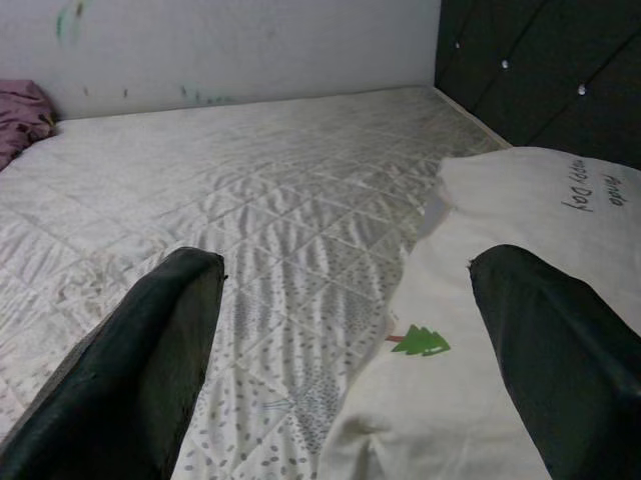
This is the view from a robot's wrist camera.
I want to know how far the surface at (351, 340) is from the camera. (in inches)
Answer: 21.1 inches
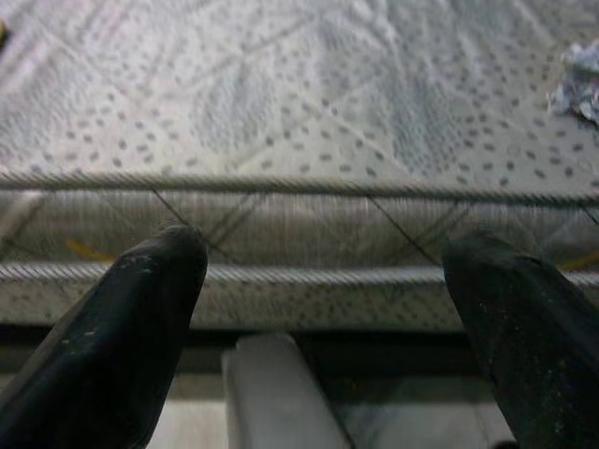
I want to know how far the surface at (312, 224) is from the camera. (in inches)
Answer: 10.3 inches
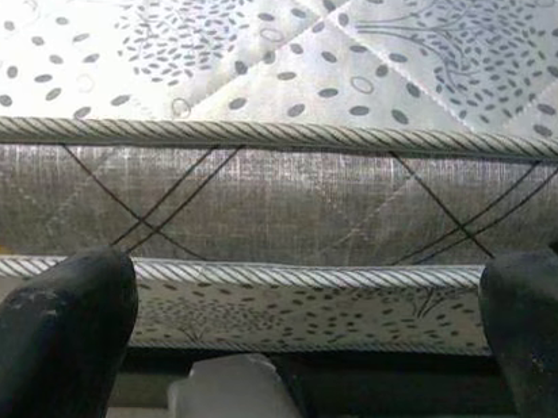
I want to know how far the surface at (26, 364) is from the camera. (in inches)
Answer: 2.4 inches
